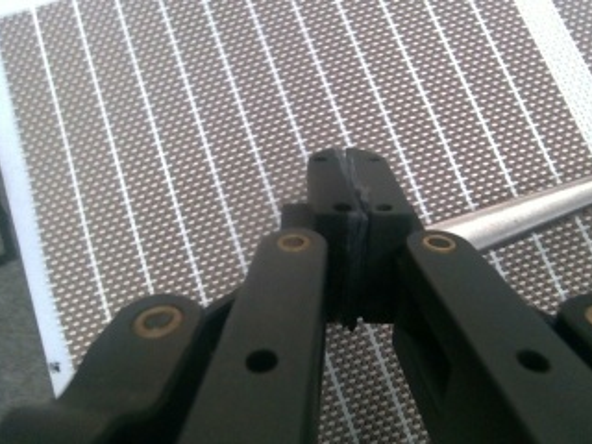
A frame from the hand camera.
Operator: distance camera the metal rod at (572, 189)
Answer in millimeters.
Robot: 103 mm
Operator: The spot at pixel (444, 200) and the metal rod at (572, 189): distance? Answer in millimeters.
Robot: 35 mm
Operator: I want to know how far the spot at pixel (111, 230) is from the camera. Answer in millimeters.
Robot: 106 mm
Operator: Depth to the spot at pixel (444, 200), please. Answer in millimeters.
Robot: 104 mm
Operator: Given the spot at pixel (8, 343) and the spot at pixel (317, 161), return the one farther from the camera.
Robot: The spot at pixel (8, 343)
